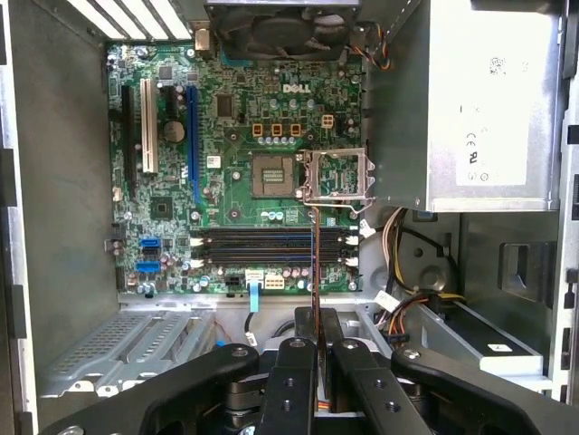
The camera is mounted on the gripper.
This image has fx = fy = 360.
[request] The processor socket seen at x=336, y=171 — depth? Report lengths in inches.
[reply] 13.8
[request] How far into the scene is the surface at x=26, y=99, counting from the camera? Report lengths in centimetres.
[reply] 23.7
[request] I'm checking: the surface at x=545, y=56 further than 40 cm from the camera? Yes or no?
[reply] no
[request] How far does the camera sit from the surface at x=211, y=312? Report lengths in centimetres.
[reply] 37.1
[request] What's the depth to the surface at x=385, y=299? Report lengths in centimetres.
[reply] 34.0
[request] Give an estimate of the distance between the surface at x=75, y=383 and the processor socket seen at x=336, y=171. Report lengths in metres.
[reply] 0.268
